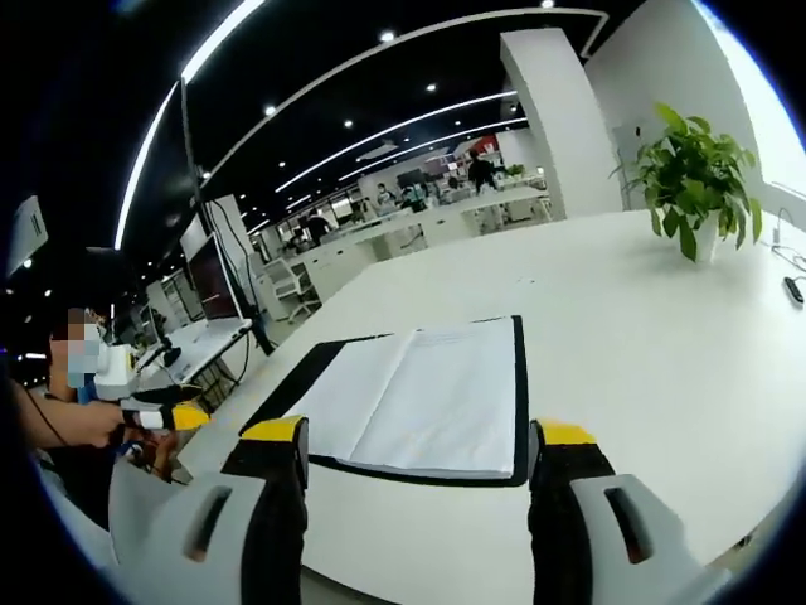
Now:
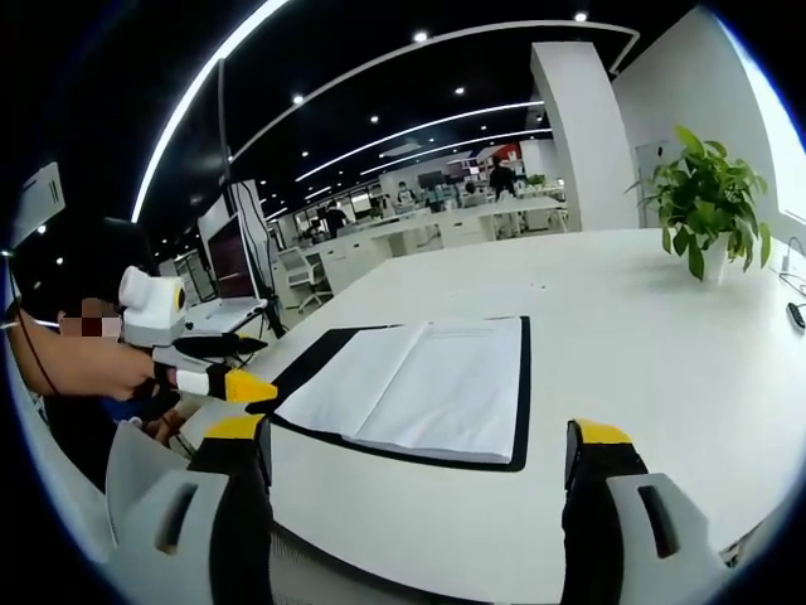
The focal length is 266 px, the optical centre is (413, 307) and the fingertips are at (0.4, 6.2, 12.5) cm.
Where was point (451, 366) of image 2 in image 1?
[443, 376]
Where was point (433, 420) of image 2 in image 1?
[429, 436]
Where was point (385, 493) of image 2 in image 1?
[382, 516]
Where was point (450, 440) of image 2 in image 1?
[447, 457]
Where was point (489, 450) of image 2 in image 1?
[488, 466]
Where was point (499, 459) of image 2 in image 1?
[499, 475]
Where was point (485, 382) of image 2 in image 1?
[481, 391]
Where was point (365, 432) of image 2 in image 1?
[359, 454]
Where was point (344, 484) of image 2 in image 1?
[340, 508]
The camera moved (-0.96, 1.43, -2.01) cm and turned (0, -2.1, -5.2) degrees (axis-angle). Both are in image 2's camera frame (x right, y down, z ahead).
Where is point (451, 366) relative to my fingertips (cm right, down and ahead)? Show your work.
In image 1: (443, 376)
Lens distortion: too large to triangulate
Depth: about 38.8 cm
Right of the camera = (x - centre x) * depth / focal length = (451 - 413) * 38.8 / 266 = 5.5 cm
Down from the camera = (y - centre y) * depth / focal length = (366 - 307) * 38.8 / 266 = 8.6 cm
From the fingertips = (right, down, depth) - fingertips = (5.5, 8.6, 38.8) - (0.4, 6.2, 12.5) = (5.1, 2.4, 26.3) cm
Would closing now pinch that exact spot? no
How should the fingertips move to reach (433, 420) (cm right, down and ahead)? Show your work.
In image 1: (429, 436)
Lens distortion: too large to triangulate
Depth: about 29.6 cm
Right of the camera: about 2.4 cm
Down from the camera: about 13.4 cm
From the fingertips = (right, down, depth) - fingertips = (2.4, 13.4, 29.6) - (0.4, 6.2, 12.5) = (2.0, 7.2, 17.1) cm
Would closing now pinch that exact spot? no
